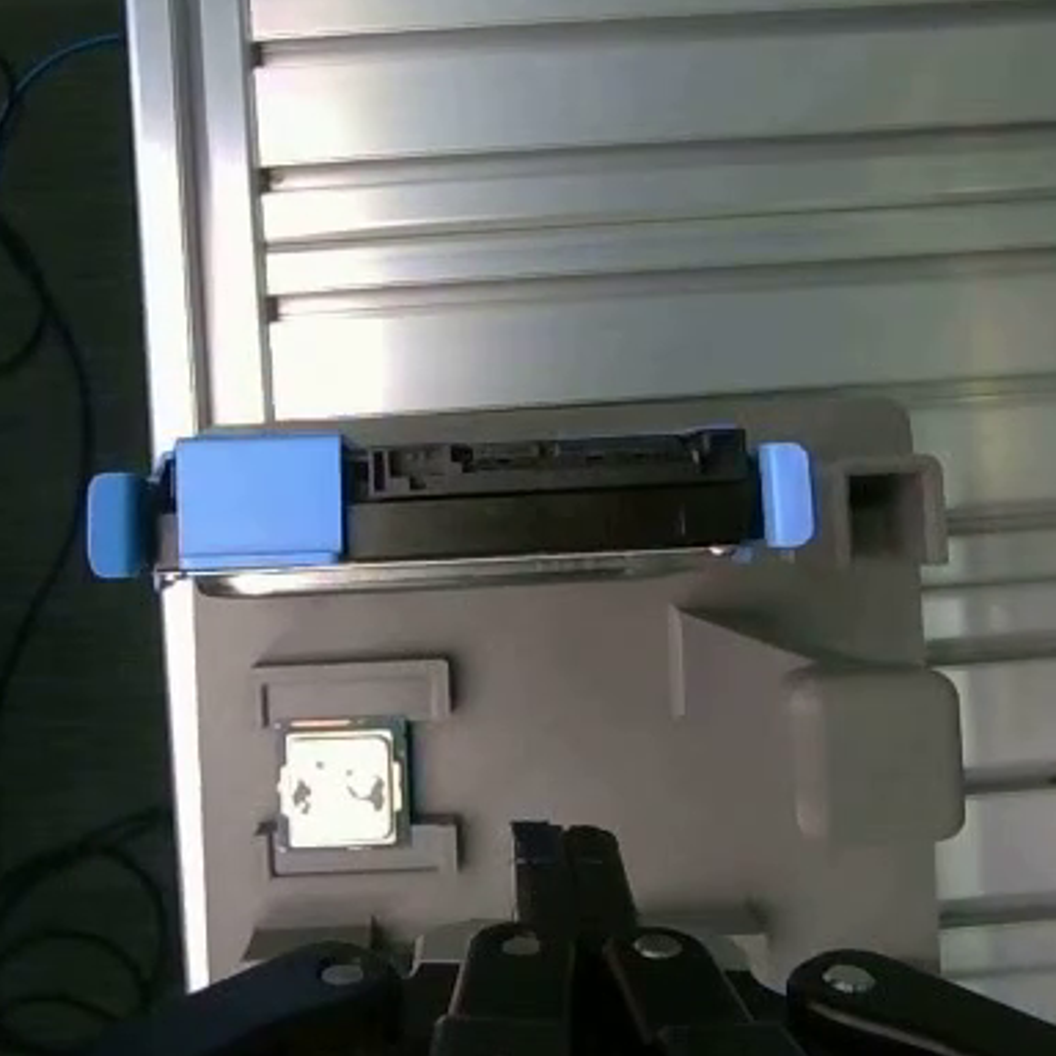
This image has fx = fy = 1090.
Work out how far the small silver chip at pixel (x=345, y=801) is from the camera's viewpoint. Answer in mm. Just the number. 306
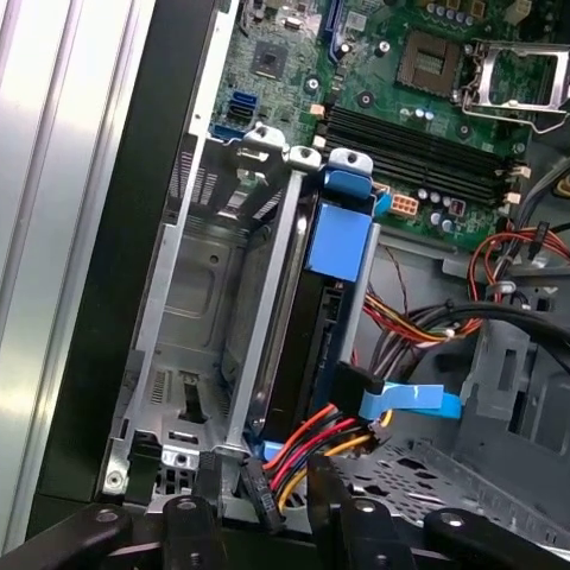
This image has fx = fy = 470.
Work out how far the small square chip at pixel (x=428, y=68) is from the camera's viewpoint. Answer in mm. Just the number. 329
